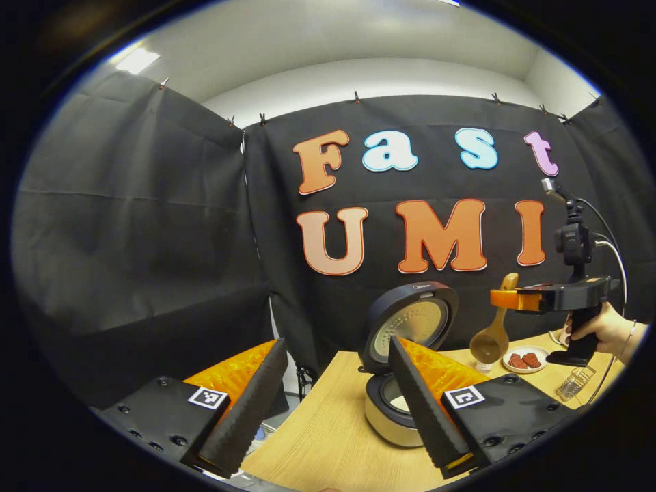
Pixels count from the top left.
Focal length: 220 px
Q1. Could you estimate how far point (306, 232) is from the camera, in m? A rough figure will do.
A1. 0.96

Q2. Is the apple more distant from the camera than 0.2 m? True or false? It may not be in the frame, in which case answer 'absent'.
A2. absent

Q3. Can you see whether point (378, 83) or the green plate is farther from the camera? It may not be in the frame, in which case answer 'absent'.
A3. absent

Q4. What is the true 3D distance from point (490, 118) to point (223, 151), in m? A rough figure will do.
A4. 1.26

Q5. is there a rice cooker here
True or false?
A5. true

